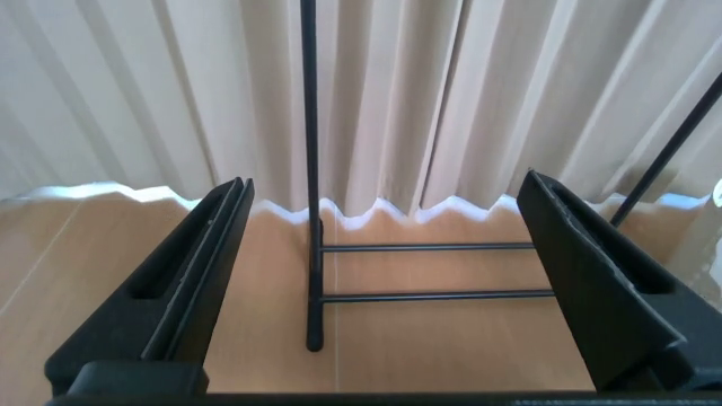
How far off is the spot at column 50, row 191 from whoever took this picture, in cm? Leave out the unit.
113.8
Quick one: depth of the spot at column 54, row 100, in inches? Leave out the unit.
36.3
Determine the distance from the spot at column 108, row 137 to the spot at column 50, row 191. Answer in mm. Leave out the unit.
330
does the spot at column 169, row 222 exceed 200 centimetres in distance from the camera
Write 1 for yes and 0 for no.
0
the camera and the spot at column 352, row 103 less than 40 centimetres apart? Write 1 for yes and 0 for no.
0
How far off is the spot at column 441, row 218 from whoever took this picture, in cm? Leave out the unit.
122.1
